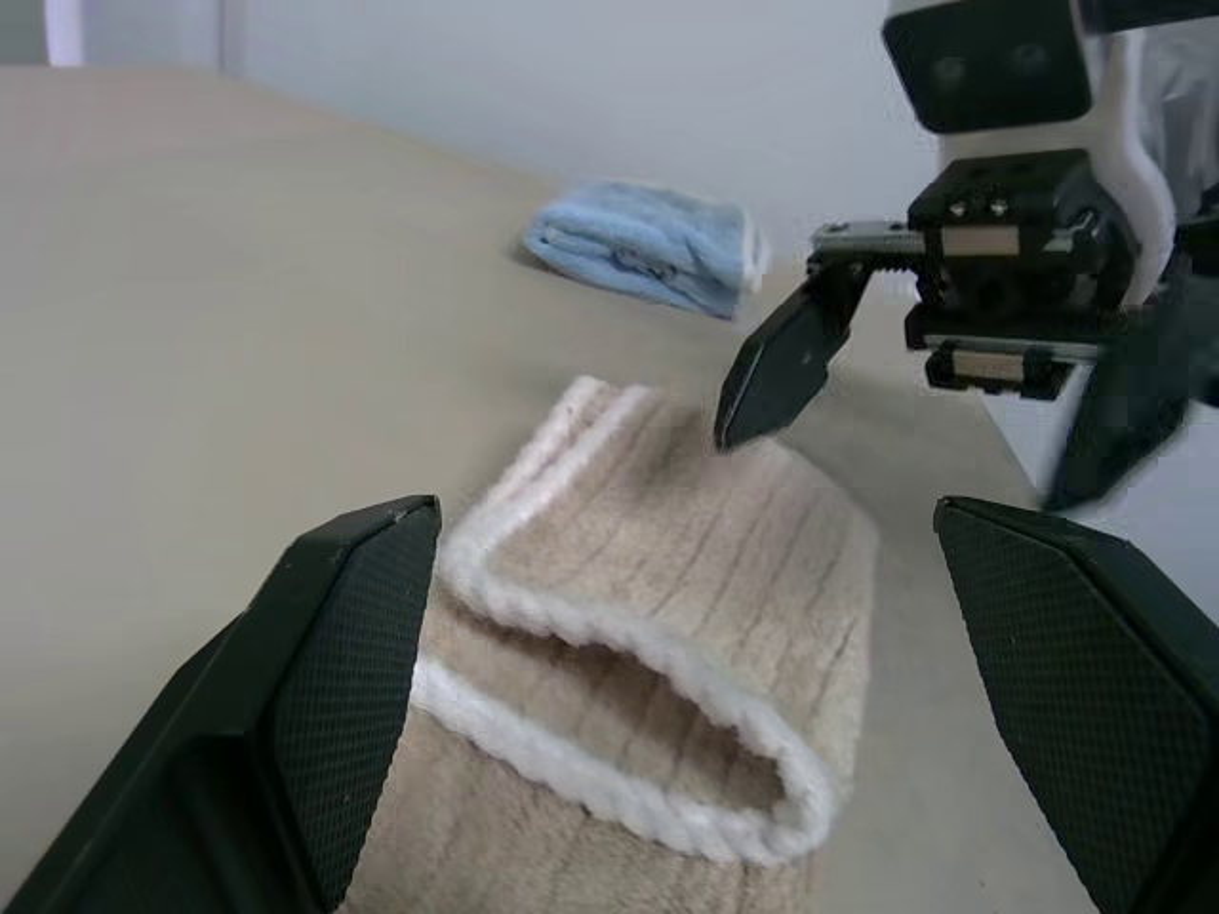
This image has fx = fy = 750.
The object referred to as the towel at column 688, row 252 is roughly 145 millimetres long.
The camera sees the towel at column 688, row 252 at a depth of 458 millimetres.
